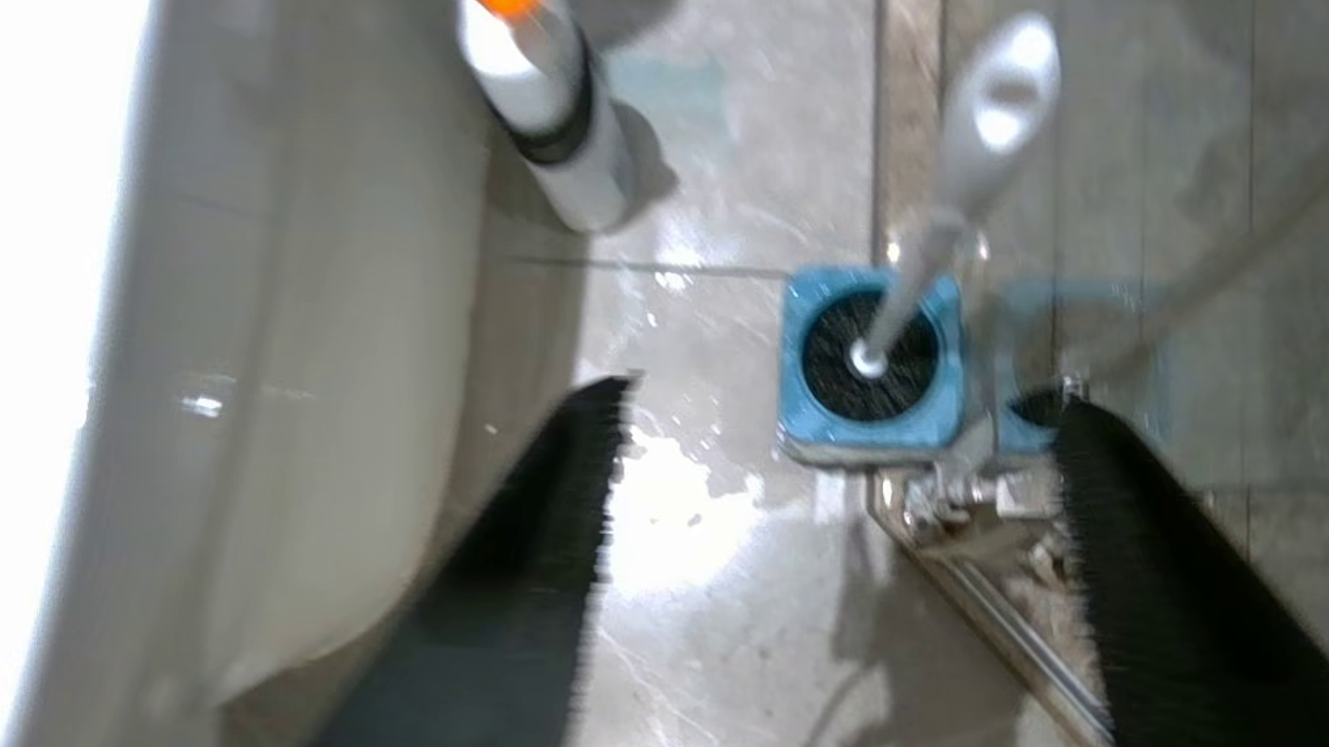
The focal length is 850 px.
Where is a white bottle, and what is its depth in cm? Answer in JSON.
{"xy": [519, 34], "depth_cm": 41.3}
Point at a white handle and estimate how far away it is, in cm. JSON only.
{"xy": [1001, 100], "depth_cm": 21.0}
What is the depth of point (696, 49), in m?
0.665
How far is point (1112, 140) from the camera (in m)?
0.641
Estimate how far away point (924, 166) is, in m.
0.608
